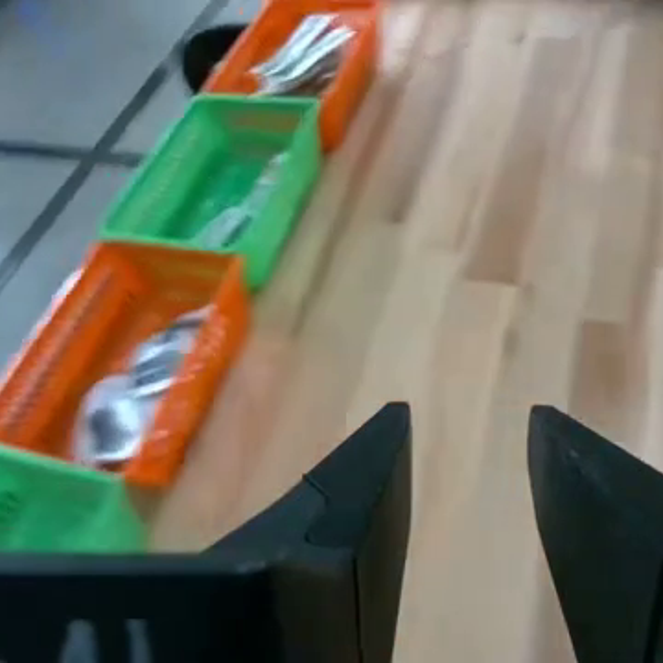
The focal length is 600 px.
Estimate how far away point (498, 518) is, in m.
0.315
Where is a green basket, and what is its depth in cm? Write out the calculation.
Position in the image: (232, 131)
Opposite edges: (158, 145), (299, 212)
Span in pixels = sqrt((299 - 158)^2 + (212 - 145)^2) = 156 px
Physical span ≈ 11.7 cm
Depth = focal length * physical span / span in pixels = 600 * 11.7 / 156 = 45.0 cm
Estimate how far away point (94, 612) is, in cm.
3.4
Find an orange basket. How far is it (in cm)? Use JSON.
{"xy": [144, 282], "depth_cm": 42.0}
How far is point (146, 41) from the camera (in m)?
2.356
